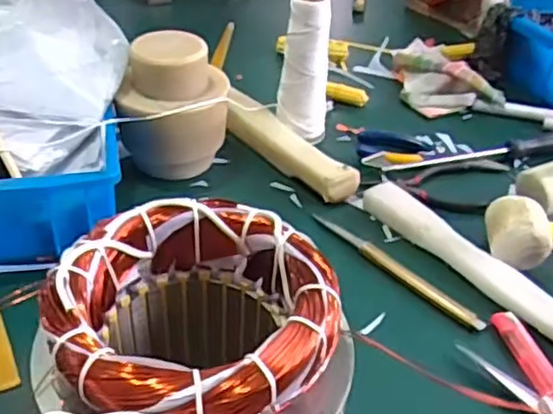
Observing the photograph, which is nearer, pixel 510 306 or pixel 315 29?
pixel 510 306

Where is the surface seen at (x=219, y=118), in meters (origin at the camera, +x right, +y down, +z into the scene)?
(-0.056, -0.087, 0.664)

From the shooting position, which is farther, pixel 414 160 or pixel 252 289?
pixel 414 160

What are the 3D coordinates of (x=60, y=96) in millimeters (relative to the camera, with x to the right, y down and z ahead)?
(-191, -98, 590)

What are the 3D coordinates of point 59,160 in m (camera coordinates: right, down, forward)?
(-0.185, -0.040, 0.569)

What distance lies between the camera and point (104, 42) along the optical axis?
25.19 inches

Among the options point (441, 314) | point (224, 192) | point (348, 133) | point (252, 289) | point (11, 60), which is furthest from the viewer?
point (348, 133)

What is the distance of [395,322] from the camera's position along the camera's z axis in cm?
53.1

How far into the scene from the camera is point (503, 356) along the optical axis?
50.4 cm

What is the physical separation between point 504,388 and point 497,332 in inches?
2.20

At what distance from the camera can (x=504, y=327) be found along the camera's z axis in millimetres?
521

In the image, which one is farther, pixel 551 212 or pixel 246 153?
pixel 246 153

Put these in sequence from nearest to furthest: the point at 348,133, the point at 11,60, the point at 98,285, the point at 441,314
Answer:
the point at 98,285 < the point at 441,314 < the point at 11,60 < the point at 348,133

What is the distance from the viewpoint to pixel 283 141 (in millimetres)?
672

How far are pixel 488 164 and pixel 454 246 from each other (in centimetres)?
16.3

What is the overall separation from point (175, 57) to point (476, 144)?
38.8 cm

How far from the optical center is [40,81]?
591mm

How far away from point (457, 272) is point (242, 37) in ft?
1.887

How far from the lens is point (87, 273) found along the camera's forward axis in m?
0.307

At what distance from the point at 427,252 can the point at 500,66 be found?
0.411 m

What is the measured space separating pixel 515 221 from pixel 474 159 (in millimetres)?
161

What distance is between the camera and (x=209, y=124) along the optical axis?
0.656 metres

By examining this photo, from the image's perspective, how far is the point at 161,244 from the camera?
35.0 cm
